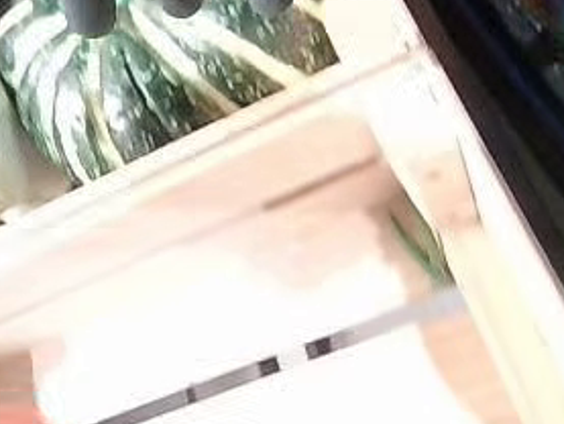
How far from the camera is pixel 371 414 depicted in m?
0.344

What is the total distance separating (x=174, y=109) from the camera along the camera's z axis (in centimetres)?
27.7

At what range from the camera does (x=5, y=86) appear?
13.11 inches

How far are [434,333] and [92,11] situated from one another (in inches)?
10.18

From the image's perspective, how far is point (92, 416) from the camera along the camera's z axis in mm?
381

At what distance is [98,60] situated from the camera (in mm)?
288

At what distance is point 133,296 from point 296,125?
0.175m

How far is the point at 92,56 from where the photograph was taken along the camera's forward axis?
0.951 ft

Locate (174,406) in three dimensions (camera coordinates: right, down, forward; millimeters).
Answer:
(-61, 110, 370)

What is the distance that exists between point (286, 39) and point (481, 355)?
184mm

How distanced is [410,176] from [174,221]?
0.107m

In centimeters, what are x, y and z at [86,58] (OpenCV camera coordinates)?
(-9.2, -7.2, 29.2)

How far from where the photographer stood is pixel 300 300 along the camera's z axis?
36.7 centimetres

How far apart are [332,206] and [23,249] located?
0.495 feet

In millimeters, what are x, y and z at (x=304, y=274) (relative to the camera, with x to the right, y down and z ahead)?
(12, 35, 368)

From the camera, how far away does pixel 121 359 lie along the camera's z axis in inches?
15.05

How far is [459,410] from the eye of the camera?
0.334m
